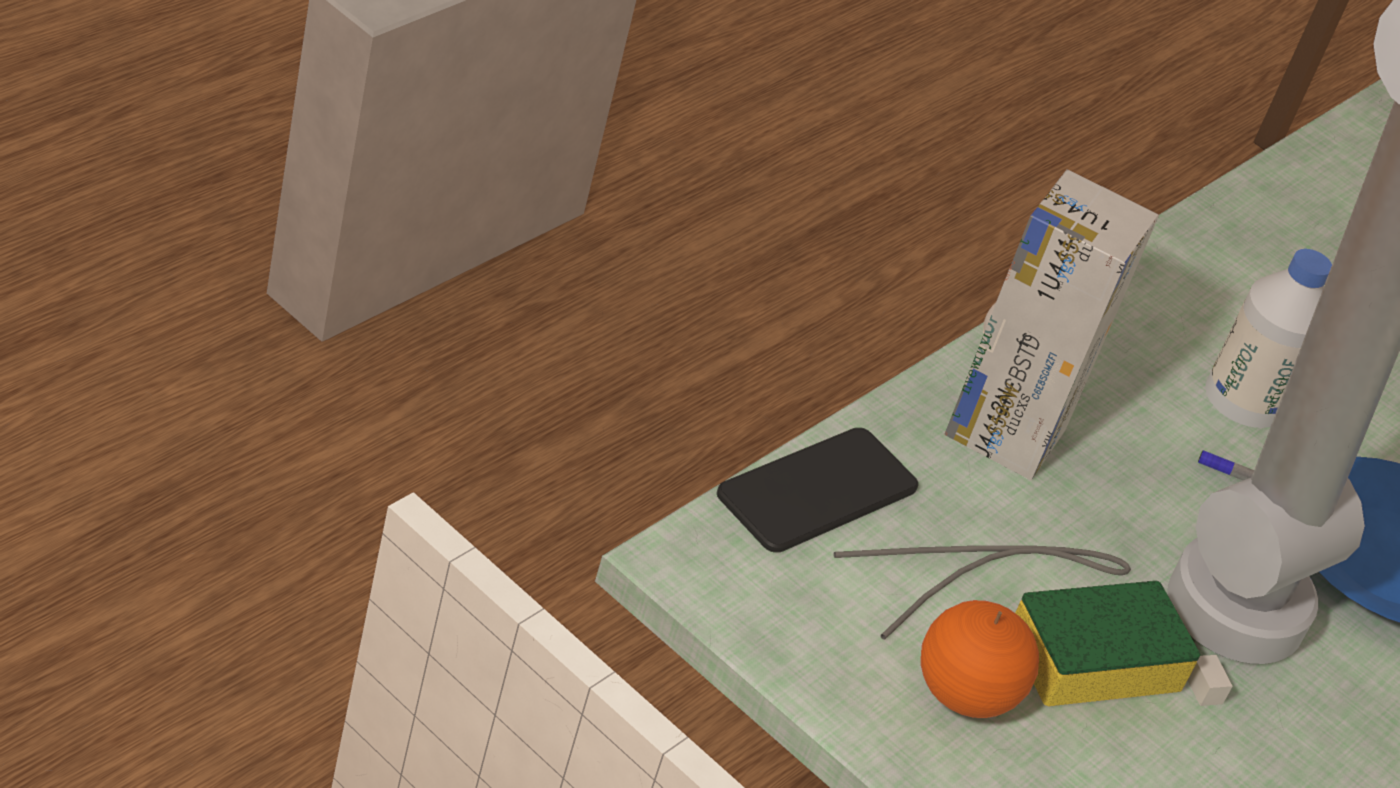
From the viewpoint of this photo, the phone at (817, 489) is 1.86 m away.
From the viewpoint of this photo, the sponge at (1107, 642) is 1.77 m away.
From the viewpoint of this photo, the box at (1050, 322) is 1.85 m away.
From the viewpoint of this photo, the surface at (709, 785) is 1.44 m away.
From the viewpoint of this photo, the surface at (765, 168) is 3.64 m away.
From the viewpoint of this photo, the surface at (825, 468) is 1.88 m away.
From the look of it, the surface at (967, 318) is 3.50 m from the camera.
The distance between the lens and the surface at (1167, 665) is 1.78 m.
